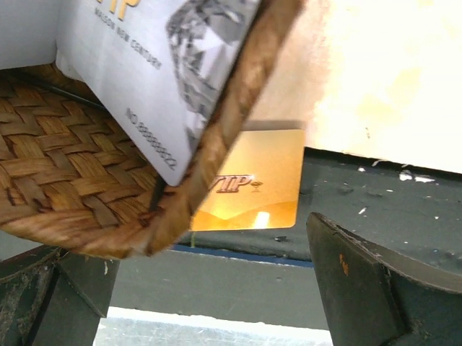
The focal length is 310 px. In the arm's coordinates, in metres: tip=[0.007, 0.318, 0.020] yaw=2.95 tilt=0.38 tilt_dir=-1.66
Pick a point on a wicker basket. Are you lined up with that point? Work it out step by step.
Wicker basket: at (33, 169)
Spot straight below the gripper: (213, 214)
Error right in the image ≈ -0.046 m
Error up in the image ≈ 0.050 m
Image right, in the arm's axes = (cos(yaw), sin(yaw)) = (cos(2.95), sin(2.95)) = (-0.982, 0.190)
Image up, in the arm's axes = (-sin(yaw), cos(yaw)) = (-0.190, -0.982)
Move = error right * image right + error up * image up = -0.046 * (-0.982, 0.190) + 0.050 * (-0.190, -0.982) = (0.036, -0.058) m
Goal = tip + move = (0.007, 0.318) + (0.036, -0.058) = (0.043, 0.260) m
Length of the move = sqrt(0.036^2 + (-0.058)^2) = 0.068 m
Lined up (within 0.02 m)? 0.068 >= 0.02, so no
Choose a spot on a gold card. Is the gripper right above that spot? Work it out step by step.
Gold card: at (250, 202)
Spot straight below the gripper: (213, 214)
Error right in the image ≈ 0.017 m
Error up in the image ≈ 0.006 m
Image right, in the arm's axes = (cos(yaw), sin(yaw)) = (cos(2.95), sin(2.95)) = (-0.982, 0.190)
Image up, in the arm's axes = (-sin(yaw), cos(yaw)) = (-0.190, -0.982)
Move = error right * image right + error up * image up = 0.017 * (-0.982, 0.190) + 0.006 * (-0.190, -0.982) = (-0.018, -0.003) m
Goal = tip + move = (0.007, 0.318) + (-0.018, -0.003) = (-0.011, 0.315) m
Length of the move = sqrt((-0.018)^2 + (-0.003)^2) = 0.018 m
Lined up (within 0.02 m)? 0.018 < 0.02, so yes
